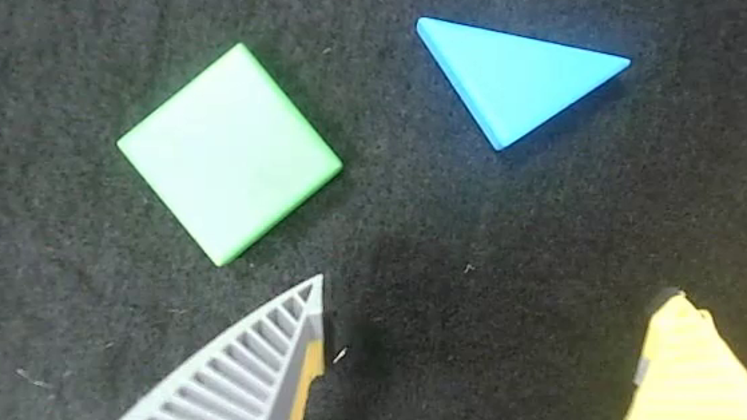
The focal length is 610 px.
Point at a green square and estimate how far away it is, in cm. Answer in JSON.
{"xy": [227, 153], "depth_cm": 13.1}
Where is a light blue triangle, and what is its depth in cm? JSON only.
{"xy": [517, 82], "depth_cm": 13.3}
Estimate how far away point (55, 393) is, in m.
0.14
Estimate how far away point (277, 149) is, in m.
0.13
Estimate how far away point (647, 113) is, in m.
0.14
